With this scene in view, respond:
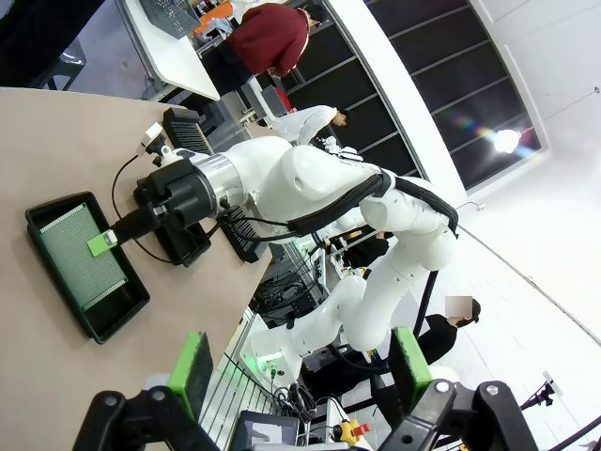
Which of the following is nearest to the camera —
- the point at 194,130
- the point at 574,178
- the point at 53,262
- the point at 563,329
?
the point at 53,262

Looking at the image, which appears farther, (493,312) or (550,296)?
(493,312)

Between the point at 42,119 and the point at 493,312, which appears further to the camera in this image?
the point at 493,312

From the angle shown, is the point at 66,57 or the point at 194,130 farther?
the point at 66,57

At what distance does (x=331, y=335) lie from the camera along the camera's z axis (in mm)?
960

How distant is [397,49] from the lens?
4.308 metres

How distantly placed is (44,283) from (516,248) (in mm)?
4154

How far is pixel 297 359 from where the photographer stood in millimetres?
992

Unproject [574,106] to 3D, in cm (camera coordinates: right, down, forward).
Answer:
(343.5, -155.2, 304.3)

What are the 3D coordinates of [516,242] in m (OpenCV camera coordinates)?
(2.545, 0.146, 3.430)

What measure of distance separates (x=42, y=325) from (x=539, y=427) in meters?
2.754

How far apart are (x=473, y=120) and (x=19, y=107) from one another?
5.299 m

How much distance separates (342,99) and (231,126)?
87.70 inches

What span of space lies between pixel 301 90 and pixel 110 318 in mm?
4738

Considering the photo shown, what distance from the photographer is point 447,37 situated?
416.4cm

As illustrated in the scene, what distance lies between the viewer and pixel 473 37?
4096 mm

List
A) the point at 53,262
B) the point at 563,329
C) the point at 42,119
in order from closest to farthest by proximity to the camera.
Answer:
the point at 53,262 < the point at 42,119 < the point at 563,329

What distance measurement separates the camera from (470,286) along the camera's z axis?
348.0 centimetres

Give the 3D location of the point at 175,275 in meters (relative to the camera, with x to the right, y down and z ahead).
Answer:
(-0.237, 0.086, 0.608)

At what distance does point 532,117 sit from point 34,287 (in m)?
5.654

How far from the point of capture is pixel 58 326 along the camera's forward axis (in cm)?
32.2

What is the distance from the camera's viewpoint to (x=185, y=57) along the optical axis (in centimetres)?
130.1

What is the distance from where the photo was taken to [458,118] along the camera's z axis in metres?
4.482
